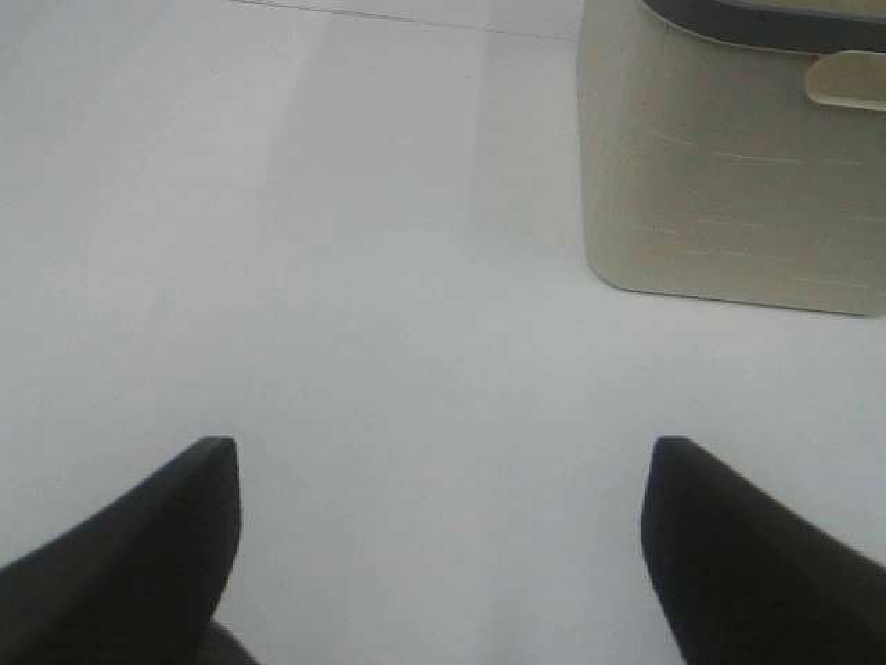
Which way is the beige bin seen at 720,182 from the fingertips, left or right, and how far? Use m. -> My estimate is 0.161m right.
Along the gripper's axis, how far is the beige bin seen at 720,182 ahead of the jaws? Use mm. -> 284mm along the approach axis.
